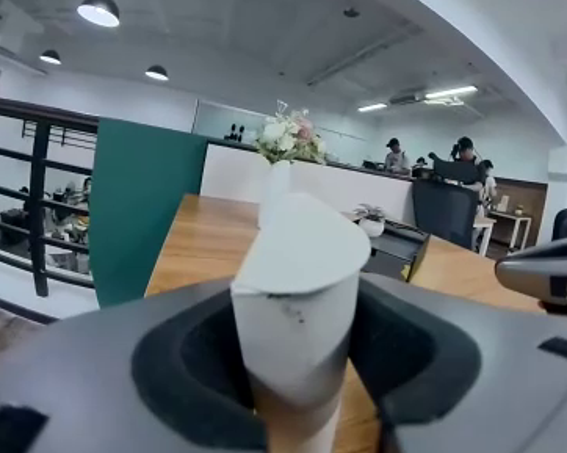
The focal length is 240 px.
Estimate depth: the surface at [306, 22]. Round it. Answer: Relative to the camera, the surface at [306, 22] sits at a depth of 2.9 meters.
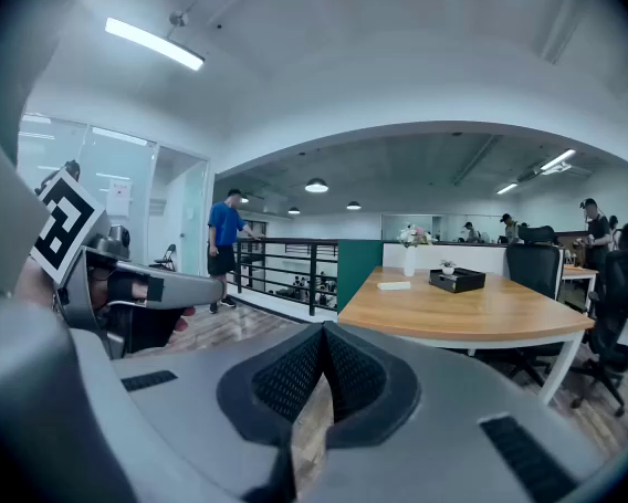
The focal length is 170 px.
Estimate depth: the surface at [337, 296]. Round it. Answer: Relative to the camera, the surface at [337, 296] sits at a depth of 1.7 meters.
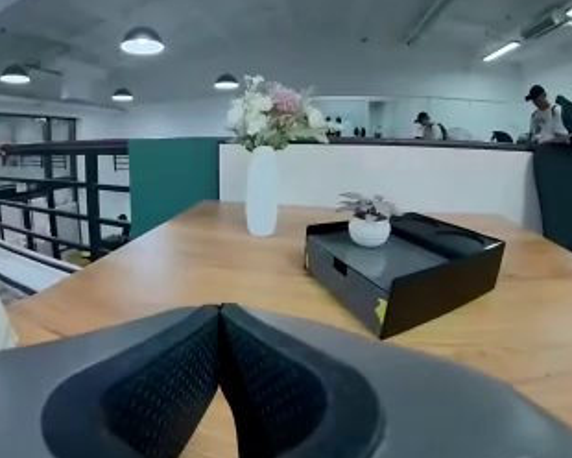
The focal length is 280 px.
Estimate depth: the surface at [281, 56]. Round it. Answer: Relative to the camera, the surface at [281, 56] sits at a depth of 4.7 meters.
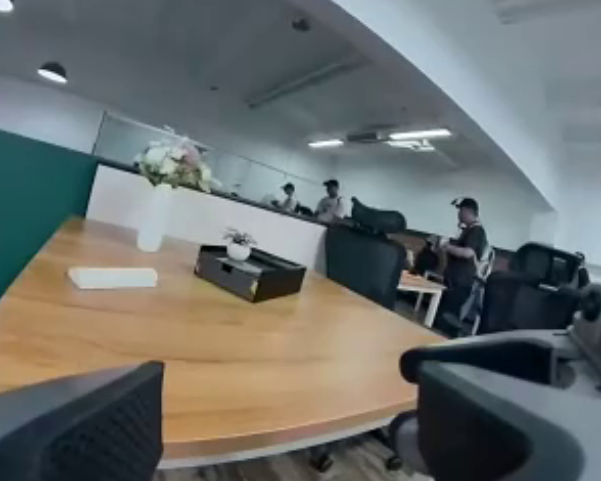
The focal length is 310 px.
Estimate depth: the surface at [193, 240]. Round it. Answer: Relative to the camera, the surface at [193, 240] sits at a depth of 1.2 meters.
